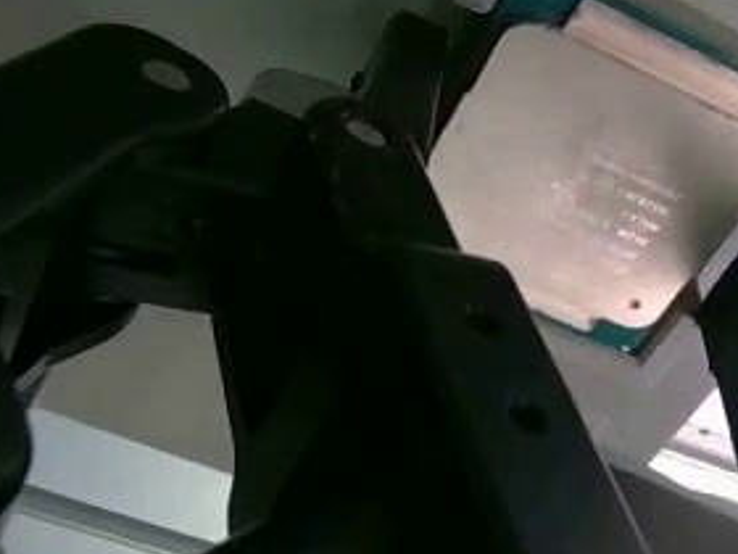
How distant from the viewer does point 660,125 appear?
0.135 metres

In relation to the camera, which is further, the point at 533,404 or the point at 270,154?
the point at 270,154

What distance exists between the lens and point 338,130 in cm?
11.1

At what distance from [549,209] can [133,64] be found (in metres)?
0.064

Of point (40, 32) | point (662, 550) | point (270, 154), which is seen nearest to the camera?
point (662, 550)

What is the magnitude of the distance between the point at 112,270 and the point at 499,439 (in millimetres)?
45

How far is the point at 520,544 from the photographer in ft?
0.217

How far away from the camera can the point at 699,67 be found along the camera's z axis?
131 mm

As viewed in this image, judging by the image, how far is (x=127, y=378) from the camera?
0.658 feet

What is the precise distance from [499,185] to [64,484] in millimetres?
132

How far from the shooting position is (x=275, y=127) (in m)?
0.116

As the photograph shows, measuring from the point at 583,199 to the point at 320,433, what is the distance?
6.6cm

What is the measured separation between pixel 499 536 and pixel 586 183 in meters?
0.084

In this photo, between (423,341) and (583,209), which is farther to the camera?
(583,209)

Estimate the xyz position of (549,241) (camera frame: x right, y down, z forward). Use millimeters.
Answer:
(26, -5, 150)

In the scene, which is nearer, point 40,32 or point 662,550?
point 662,550

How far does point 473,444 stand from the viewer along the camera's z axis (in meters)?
0.073

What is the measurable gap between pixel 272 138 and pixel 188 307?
0.021 meters

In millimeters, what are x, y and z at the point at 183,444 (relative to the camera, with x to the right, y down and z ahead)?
(-35, 32, 211)

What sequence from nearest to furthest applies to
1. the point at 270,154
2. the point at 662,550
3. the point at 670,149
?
the point at 662,550 → the point at 270,154 → the point at 670,149

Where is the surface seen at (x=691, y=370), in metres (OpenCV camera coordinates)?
(0.056, 0.016, 0.177)

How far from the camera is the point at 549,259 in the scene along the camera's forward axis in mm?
152

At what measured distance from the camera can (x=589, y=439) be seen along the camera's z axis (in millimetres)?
79
